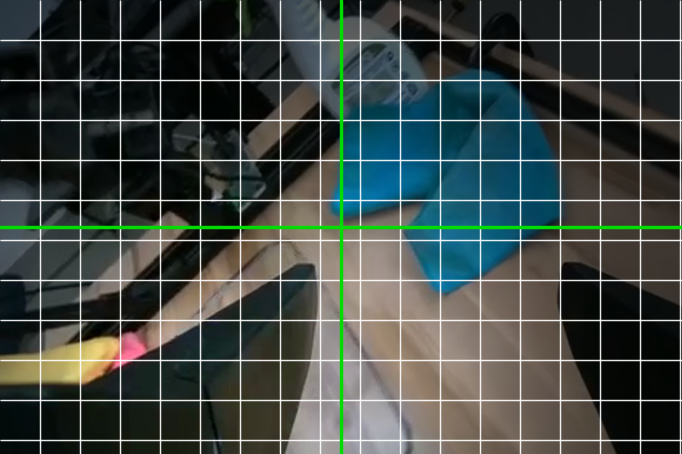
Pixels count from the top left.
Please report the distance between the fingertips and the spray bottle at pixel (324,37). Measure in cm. About 42.4 centimetres.
